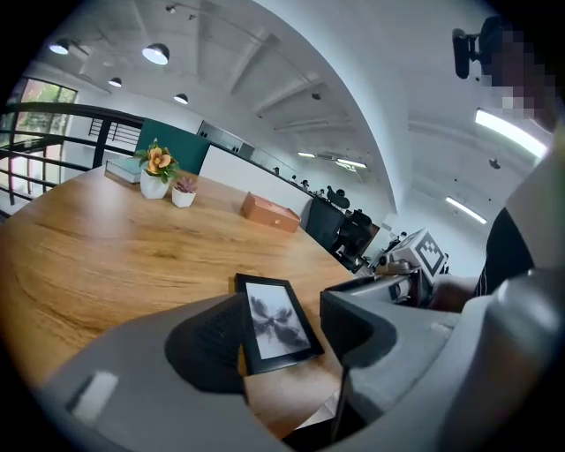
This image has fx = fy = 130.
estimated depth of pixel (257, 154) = 5.35 metres
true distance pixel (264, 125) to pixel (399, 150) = 5.24 metres
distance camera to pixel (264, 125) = 4.94 metres
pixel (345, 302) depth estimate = 0.07 metres
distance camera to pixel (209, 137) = 4.76 metres
